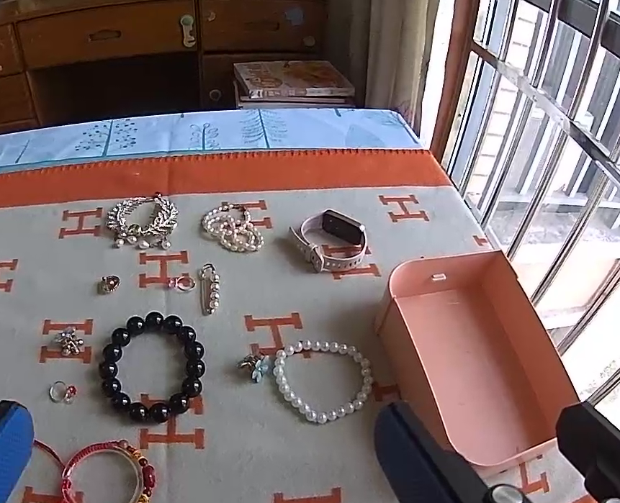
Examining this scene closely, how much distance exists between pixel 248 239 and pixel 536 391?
0.305 m

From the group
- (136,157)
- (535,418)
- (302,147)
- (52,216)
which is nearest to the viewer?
(535,418)

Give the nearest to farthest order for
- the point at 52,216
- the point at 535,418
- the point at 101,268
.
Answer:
the point at 535,418 → the point at 101,268 → the point at 52,216

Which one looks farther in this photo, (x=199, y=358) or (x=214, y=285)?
(x=214, y=285)

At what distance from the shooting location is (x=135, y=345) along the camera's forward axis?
32.7 cm

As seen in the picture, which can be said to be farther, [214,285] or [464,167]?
[464,167]

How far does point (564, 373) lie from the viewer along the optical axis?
0.305 m

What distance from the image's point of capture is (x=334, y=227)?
1.434ft

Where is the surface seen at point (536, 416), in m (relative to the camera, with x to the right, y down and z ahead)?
(0.198, 0.131, 0.321)

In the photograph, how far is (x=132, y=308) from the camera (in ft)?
1.153

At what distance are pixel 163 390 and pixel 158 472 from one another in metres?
0.065

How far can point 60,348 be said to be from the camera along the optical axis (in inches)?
12.28

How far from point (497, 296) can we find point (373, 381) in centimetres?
15.3

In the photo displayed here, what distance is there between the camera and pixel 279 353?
1.098 ft

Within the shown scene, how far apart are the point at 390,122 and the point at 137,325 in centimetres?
47.8

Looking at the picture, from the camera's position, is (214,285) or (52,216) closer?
(214,285)

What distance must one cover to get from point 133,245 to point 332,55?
3.029 feet

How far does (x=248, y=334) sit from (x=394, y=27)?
0.659 metres

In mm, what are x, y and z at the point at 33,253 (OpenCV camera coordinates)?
(-273, 0, 380)

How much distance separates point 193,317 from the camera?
0.354m

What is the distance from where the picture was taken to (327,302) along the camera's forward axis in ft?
1.260

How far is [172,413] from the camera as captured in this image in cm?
29.0

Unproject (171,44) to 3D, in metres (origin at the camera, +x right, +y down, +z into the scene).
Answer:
(-0.342, -0.559, 1.051)
